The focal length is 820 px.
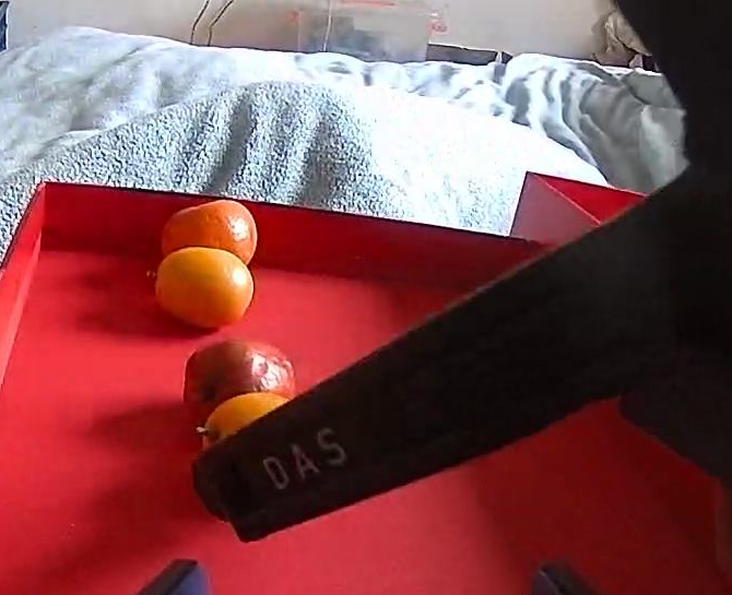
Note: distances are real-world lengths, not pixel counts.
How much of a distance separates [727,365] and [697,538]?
6.44 inches

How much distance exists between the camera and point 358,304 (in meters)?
0.37

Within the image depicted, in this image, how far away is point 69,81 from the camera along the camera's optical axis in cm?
87.0

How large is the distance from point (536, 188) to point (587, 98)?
0.82m

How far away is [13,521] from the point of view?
0.21 metres

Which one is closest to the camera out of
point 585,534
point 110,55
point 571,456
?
point 585,534

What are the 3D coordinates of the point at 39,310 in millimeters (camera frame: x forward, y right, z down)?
(308, -130, 3)

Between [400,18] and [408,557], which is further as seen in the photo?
[400,18]

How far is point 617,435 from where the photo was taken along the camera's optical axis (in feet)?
1.00

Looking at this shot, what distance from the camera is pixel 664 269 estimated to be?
10.4 centimetres

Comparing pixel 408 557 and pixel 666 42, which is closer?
pixel 666 42

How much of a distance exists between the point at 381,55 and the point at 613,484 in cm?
176.2

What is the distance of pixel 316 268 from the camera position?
38.9cm

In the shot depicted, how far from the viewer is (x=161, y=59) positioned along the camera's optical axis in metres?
0.92

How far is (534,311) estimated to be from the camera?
0.11 m

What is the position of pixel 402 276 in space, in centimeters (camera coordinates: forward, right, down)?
(40.2, 1.8, -1.0)

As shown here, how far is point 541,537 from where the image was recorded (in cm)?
24.5

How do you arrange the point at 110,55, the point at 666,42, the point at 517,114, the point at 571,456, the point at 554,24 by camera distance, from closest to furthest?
the point at 666,42, the point at 571,456, the point at 110,55, the point at 517,114, the point at 554,24

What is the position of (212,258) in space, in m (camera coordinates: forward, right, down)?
(0.315, -0.060, -0.016)

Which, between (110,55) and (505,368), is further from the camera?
(110,55)

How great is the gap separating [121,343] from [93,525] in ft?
0.32

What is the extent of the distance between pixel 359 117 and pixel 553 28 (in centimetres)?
199.8

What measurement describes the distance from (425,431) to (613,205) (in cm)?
35.5
